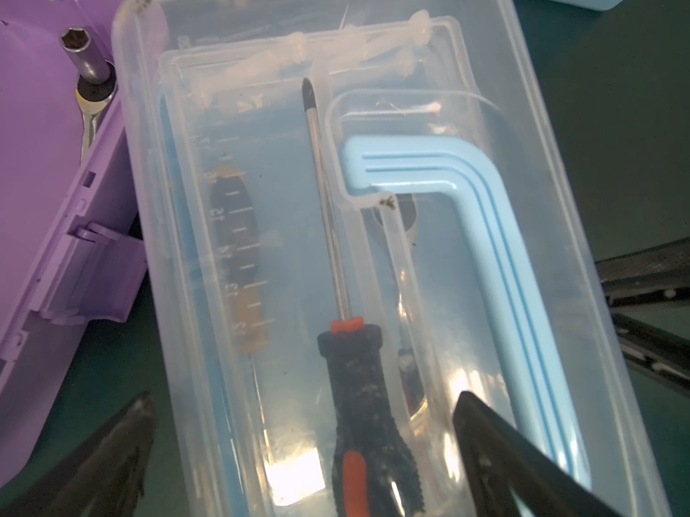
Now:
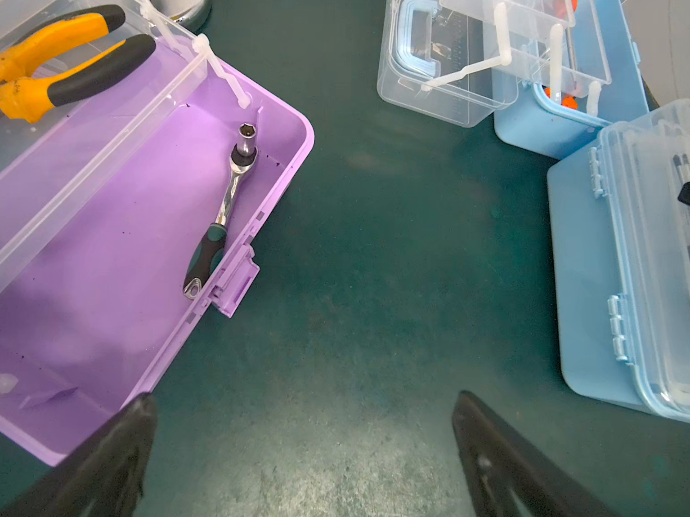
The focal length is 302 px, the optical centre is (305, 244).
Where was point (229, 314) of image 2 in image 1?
[120, 319]
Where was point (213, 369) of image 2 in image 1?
[118, 390]
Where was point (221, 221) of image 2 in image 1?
hidden
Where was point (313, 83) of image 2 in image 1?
out of view
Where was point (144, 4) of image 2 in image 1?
out of view
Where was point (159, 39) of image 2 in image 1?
out of view
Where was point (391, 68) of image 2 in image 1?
out of view
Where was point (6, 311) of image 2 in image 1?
out of view
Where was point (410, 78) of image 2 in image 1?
out of view
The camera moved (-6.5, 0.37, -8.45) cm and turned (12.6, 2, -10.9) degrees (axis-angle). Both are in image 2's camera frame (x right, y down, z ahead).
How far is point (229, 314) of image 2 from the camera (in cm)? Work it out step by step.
In image 1: (120, 319)
Lens distortion: small
Corrected for the turn = (120, 319) rotated by (-12.6, -2, 10.9) degrees = (73, 355)
Parallax in x = 73 − 229 = -156 px
Pixels from centre = 73 − 305 = -232 px
Depth = (focal length × move right − pixels from centre × move ahead) ÷ parallax = (302 × (-6.5) − (-232) × (-8.45)) ÷ (-156) = (-1963 − 1960.4) ÷ (-156) = -3923.4 ÷ (-156) = 25.2 cm
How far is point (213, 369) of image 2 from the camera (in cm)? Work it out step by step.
In image 1: (118, 390)
Lens distortion: small, but non-square pixels can throw off triangulation
Depth by eye ≈ 24.8 cm
